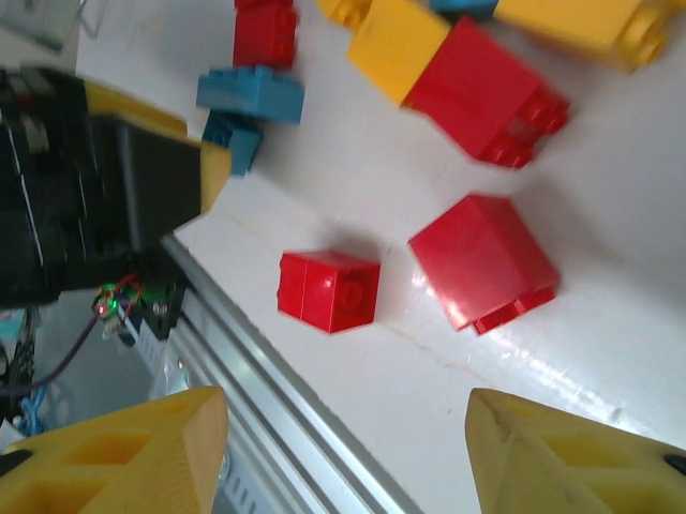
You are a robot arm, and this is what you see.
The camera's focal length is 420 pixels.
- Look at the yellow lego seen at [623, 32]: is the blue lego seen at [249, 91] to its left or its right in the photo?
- Left
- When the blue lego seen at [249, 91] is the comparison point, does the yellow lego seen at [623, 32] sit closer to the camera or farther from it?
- Closer
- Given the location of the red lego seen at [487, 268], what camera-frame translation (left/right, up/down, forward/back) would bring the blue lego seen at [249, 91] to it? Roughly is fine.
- Right 0.10 meters, then down 0.09 meters, then back 0.08 meters
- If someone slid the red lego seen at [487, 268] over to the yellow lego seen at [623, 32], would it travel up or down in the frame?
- Up
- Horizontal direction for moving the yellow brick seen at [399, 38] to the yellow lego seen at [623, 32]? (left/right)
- Right
